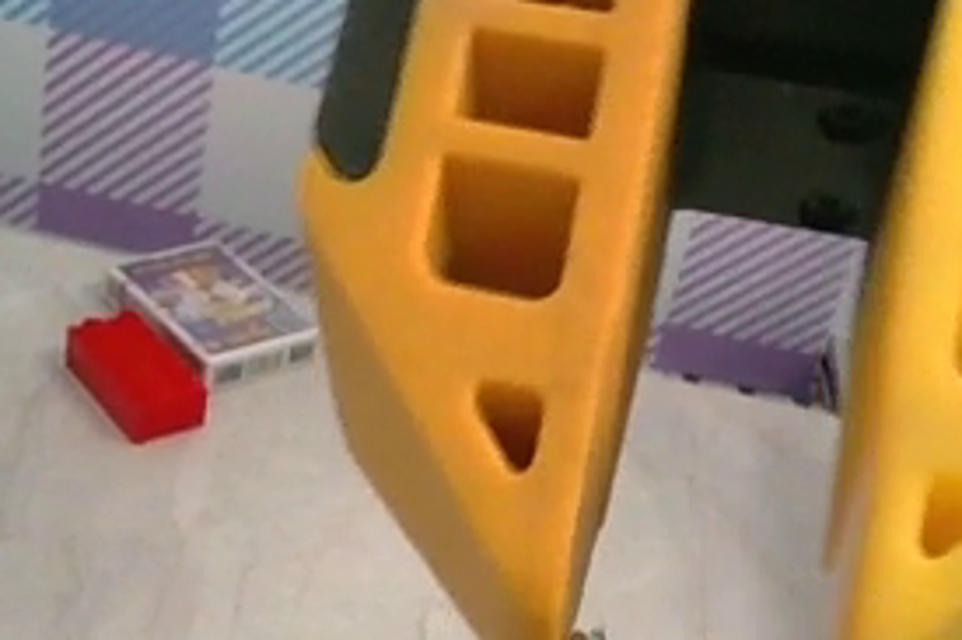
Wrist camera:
Could you tell me the width of the small red block in inches?
Answer:
1.4 in
How far off is the small red block from whoever took this picture in inches?
Answer:
21.7 in
